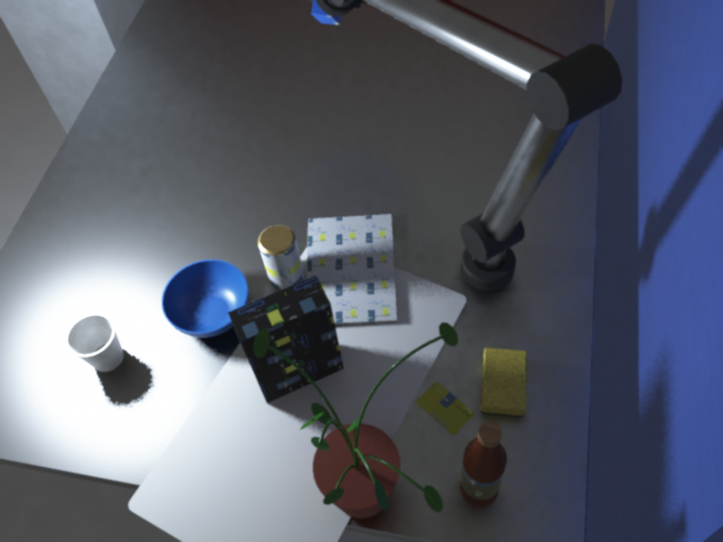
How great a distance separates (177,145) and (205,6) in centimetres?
48.4

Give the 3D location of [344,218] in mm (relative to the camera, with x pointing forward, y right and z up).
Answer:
(1444, -33, 104)

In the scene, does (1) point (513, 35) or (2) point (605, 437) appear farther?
(2) point (605, 437)

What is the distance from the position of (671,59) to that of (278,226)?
768 millimetres

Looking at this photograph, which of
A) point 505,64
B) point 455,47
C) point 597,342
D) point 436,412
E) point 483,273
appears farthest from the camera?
point 597,342

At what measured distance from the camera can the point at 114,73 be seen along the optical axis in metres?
1.76

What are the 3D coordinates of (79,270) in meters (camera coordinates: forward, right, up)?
(1.435, -0.549, 0.001)

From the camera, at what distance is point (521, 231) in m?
1.25

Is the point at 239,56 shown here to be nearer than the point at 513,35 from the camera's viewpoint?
No

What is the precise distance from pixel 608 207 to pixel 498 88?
1.479 feet

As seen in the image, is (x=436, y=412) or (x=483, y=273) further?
(x=483, y=273)

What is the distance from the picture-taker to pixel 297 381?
1.23 m

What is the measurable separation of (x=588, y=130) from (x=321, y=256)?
0.63m

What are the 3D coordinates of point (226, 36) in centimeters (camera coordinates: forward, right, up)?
(180.4, -33.1, 57.5)

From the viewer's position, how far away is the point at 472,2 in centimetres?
181.0

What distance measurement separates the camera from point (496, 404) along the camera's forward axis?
118.7cm

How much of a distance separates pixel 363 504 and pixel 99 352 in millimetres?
524

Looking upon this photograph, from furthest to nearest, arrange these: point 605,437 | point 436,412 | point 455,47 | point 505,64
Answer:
point 605,437
point 436,412
point 455,47
point 505,64

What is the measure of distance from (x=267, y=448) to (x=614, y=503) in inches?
24.85

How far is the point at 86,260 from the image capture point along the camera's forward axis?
4.748 ft

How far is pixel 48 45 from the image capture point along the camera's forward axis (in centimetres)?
205.0

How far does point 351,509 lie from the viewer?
40.29 inches

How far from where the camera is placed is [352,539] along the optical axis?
176.1cm
